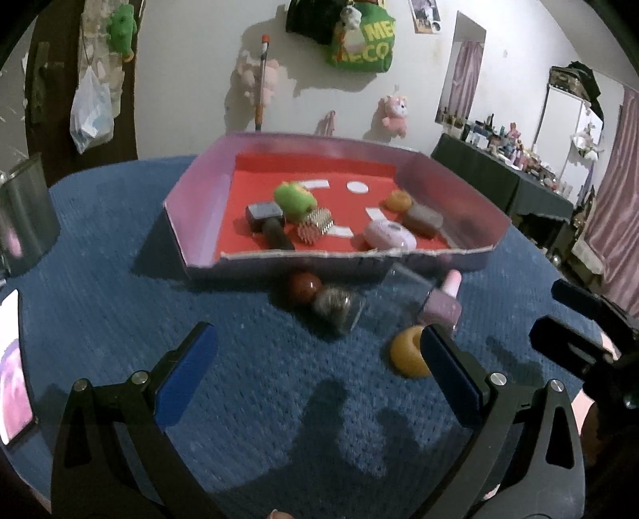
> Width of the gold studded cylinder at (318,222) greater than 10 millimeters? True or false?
true
